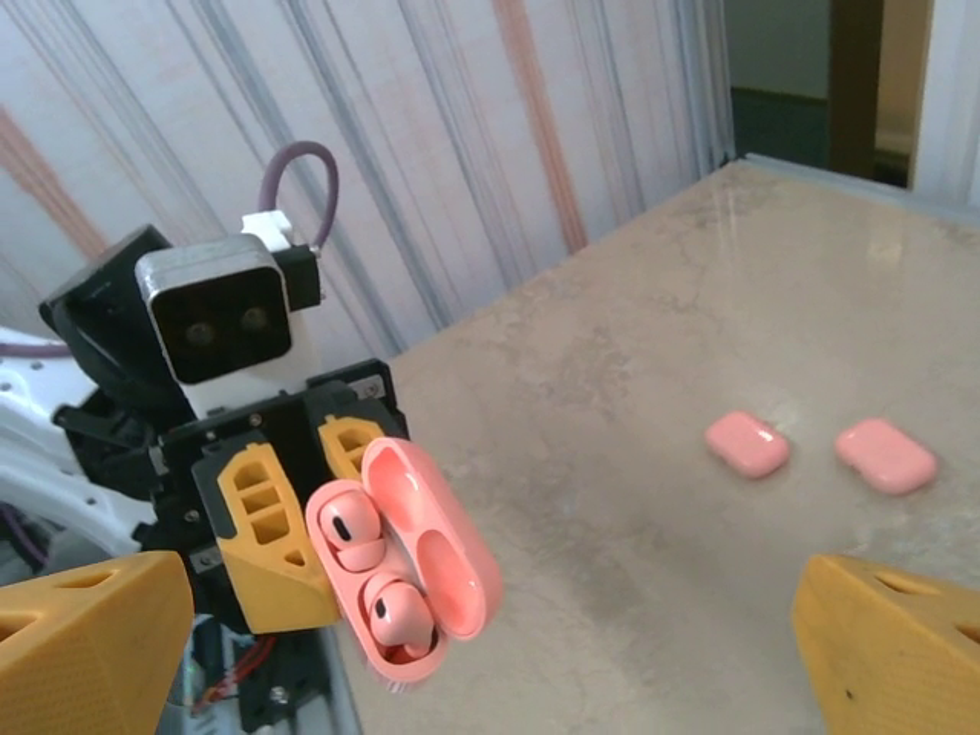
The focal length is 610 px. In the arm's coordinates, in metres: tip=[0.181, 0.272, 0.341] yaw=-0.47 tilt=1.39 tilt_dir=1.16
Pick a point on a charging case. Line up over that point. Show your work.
Charging case: at (411, 582)
Where the gripper would land: below the picture
Gap right in the picture ≈ -0.040 m
Gap up in the picture ≈ 0.038 m
Picture right, in the arm's axes = (cos(yaw), sin(yaw)) = (cos(-0.47), sin(-0.47)) = (0.892, -0.453)
Picture up, in the arm's axes = (-sin(yaw), cos(yaw)) = (0.453, 0.892)
Move = gap right × picture right + gap up × picture up = -0.040 × (0.892, -0.453) + 0.038 × (0.453, 0.892) = (-0.018, 0.052) m
New position = tip + move = (0.181, 0.272) + (-0.018, 0.052) = (0.163, 0.324) m
Length of the move = √((-0.018)² + 0.052²) = 0.055 m
Lined up already (within 0.02 m)? 0.055 ≥ 0.02, so no
